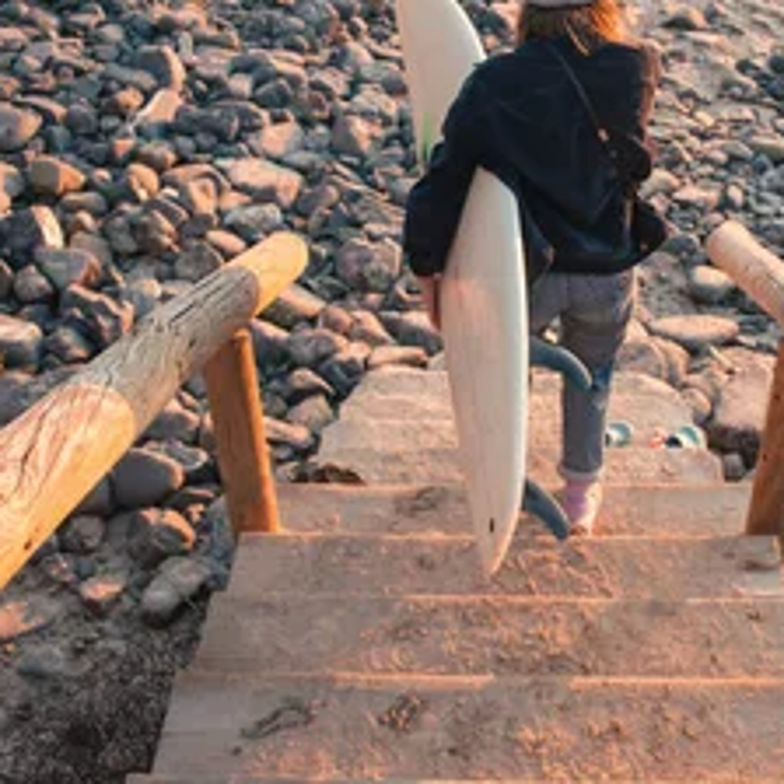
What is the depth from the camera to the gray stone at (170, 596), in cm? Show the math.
Edge pixels: (143, 621), (205, 560)
Real span across the line of sight ≈ 23.6 cm
Apparent span = √((205 - 143)² + (621 - 560)²) = 87 px
Focal length ≈ 1220 px
Depth = focal length · real span / apparent span = 1220 · 23.6 / 87 = 330.9 cm
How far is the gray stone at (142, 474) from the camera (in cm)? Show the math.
Edge pixels: (108, 479), (184, 479)
Real span across the line of sight ≈ 22.5 cm
Apparent span = 184 - 108 = 76 px
Depth = focal length · real span / apparent span = 1220 · 22.5 / 76 = 361.2 cm
